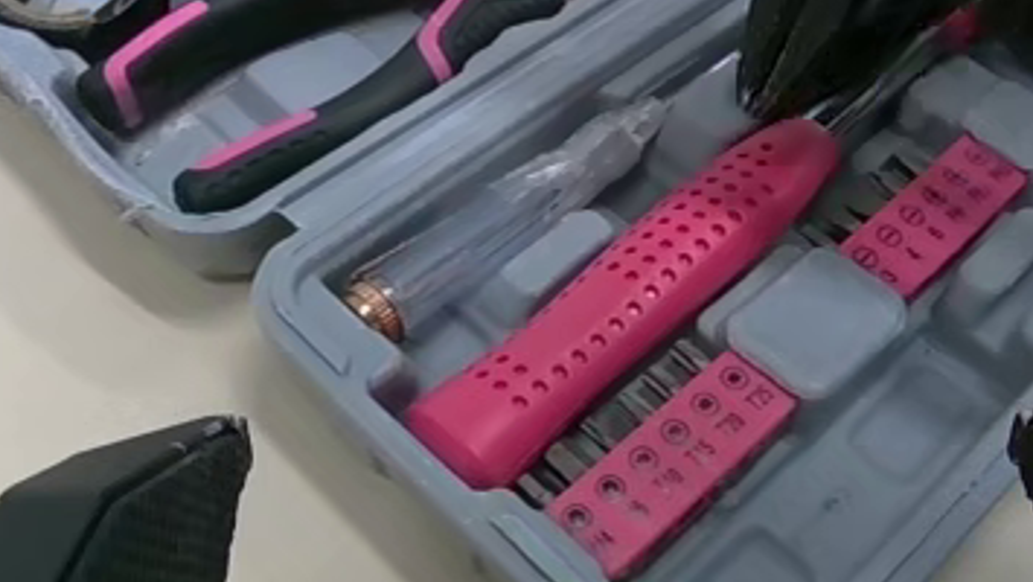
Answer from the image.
Prompt: Give your best guess for how wide the screwdriver handle at (496, 417) is. Reply in plain English.
Response: Approximately 1.9 cm.

